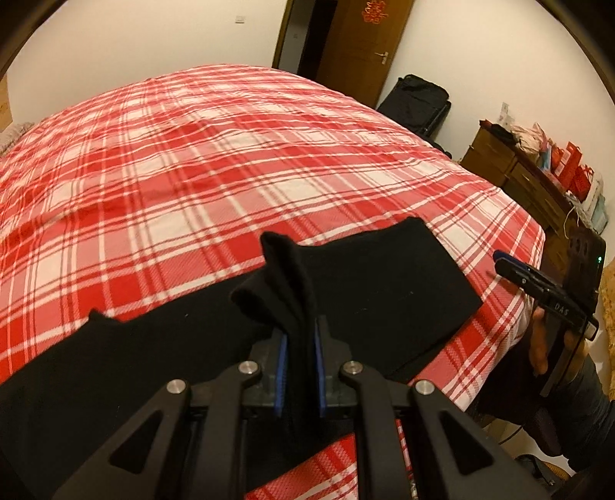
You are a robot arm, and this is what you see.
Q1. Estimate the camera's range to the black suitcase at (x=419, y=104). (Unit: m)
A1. Close to 1.603m.

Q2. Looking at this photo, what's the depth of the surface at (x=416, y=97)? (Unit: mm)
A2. Looks like 1609mm.

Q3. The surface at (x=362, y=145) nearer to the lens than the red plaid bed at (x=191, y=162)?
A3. No

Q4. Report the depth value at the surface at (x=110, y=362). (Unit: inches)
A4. The surface at (x=110, y=362) sits about 4.6in away.

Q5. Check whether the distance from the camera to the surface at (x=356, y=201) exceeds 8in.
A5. Yes

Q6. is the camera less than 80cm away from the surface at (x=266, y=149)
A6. Yes

